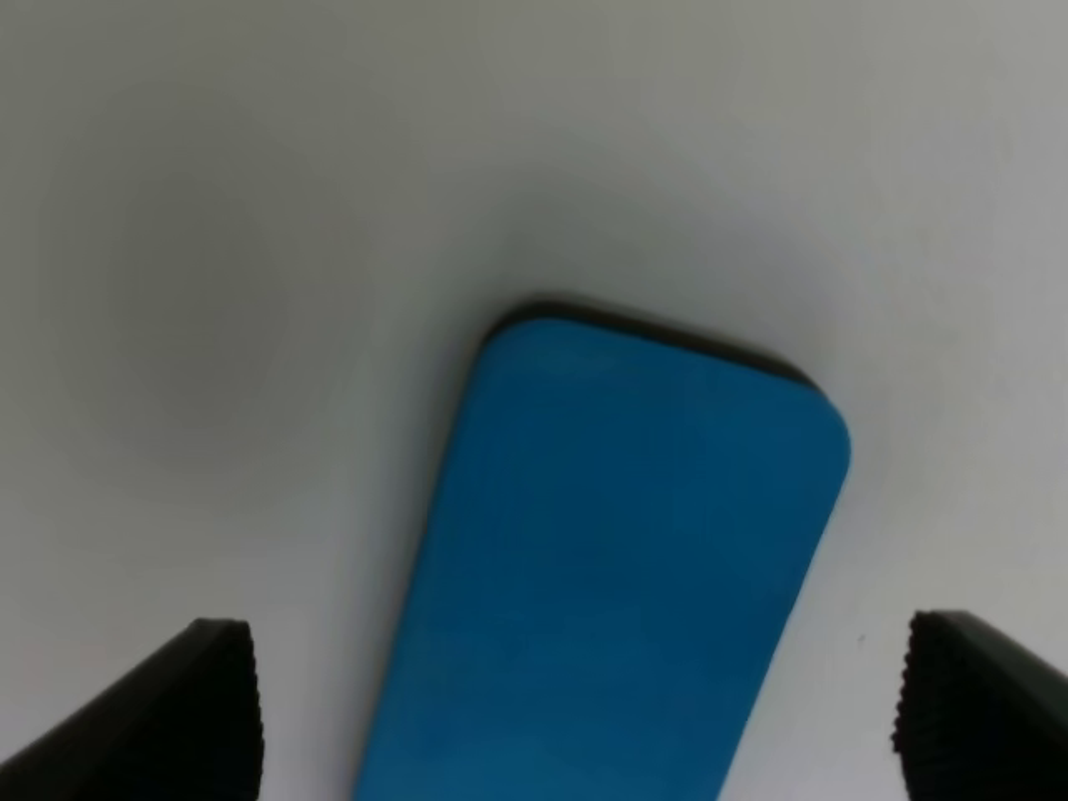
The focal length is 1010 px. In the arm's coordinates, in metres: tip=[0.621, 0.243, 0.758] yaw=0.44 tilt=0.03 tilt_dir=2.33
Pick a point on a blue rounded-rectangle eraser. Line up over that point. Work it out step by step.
Blue rounded-rectangle eraser: at (639, 484)
Where the gripper would land: (568, 589)
Offset right in the image ≈ 0.009 m
Offset up in the image ≈ 0.015 m
Image right, in the arm's axes = (cos(yaw), sin(yaw)) = (cos(0.44), sin(0.44)) = (0.905, 0.426)
Image up, in the arm's axes = (-sin(yaw), cos(yaw)) = (-0.426, 0.905)
Move = offset right × image right + offset up × image up = 0.009 × (0.905, 0.426) + 0.015 × (-0.426, 0.905) = (0.002, 0.017) m
Target = tip + move = (0.621, 0.243) + (0.002, 0.017) = (0.623, 0.260) m
Length of the move = √(0.002² + 0.017²) = 0.017 m
Lined up before moving (within 0.02 m)? 0.017 < 0.02, so yes
